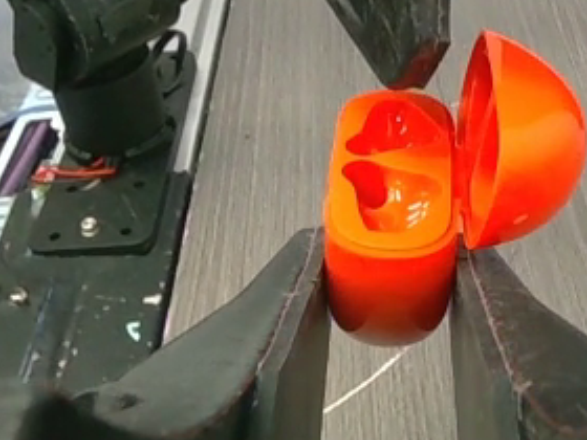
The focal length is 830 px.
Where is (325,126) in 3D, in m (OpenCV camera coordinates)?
(0.022, -0.062, 0.543)

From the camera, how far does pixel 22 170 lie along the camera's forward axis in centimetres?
54.8

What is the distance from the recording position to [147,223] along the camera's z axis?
483mm

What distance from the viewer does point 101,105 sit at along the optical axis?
0.494 meters

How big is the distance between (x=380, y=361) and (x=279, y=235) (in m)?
0.106

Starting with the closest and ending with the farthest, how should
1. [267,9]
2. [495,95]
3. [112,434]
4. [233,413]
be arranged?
[112,434], [233,413], [495,95], [267,9]

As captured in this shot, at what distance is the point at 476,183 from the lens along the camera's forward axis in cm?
11.9

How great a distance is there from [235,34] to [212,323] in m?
0.562

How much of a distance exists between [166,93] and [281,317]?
48.4cm

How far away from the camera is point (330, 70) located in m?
0.591

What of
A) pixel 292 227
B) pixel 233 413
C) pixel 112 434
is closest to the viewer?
pixel 112 434

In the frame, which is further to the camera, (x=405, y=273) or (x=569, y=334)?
(x=405, y=273)

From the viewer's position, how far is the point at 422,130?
13.6 centimetres

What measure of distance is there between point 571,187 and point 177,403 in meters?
0.068

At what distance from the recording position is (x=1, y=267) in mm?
477

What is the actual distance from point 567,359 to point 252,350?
3.4 cm

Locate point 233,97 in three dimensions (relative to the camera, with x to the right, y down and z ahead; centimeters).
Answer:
(-4.0, -8.6, 58.1)

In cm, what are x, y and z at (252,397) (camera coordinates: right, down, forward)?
(-0.4, 1.7, 8.1)

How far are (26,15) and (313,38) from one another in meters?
0.242

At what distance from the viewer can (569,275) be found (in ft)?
1.386

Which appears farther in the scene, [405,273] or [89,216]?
[89,216]

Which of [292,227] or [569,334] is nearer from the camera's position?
[569,334]

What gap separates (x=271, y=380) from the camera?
0.086 metres
